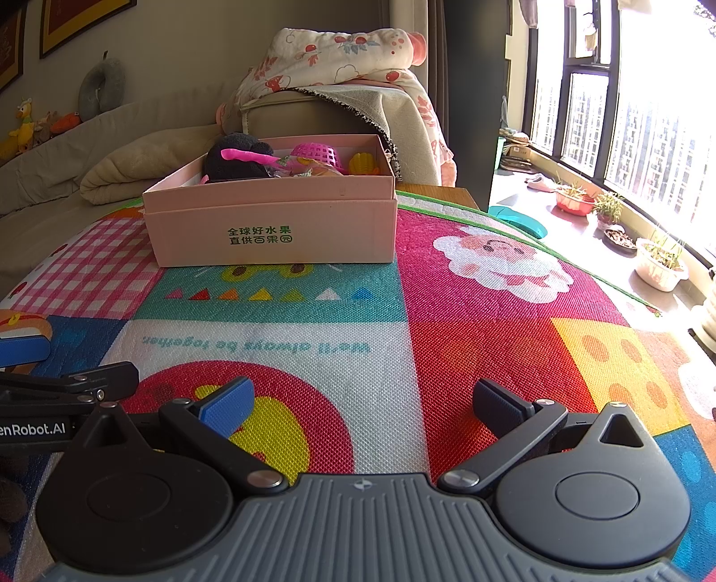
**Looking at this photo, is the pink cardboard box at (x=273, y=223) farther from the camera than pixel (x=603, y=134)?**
no

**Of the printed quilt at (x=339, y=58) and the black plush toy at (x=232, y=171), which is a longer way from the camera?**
the printed quilt

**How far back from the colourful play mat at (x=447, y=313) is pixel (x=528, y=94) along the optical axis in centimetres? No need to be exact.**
~250 cm

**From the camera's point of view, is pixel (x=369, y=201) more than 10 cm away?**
yes

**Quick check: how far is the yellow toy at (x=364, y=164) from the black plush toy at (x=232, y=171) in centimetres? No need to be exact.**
~14 cm

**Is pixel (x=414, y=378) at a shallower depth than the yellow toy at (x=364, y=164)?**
yes

